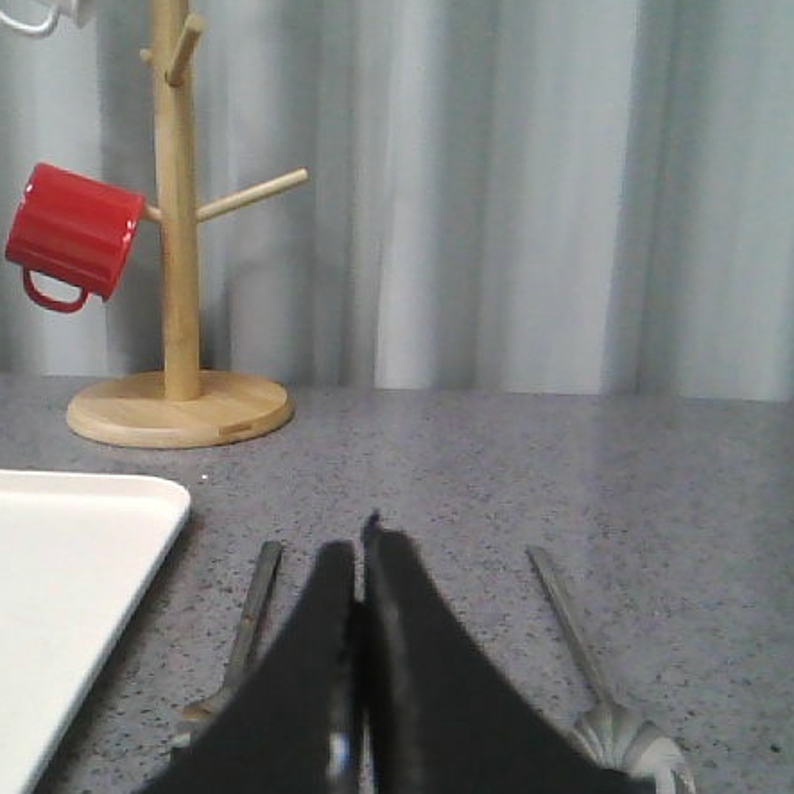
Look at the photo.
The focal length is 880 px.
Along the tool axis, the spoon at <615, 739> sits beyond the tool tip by 129 mm.
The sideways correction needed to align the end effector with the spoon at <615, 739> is 82 mm to the right.
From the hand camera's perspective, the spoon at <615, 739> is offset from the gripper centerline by 144 mm down.
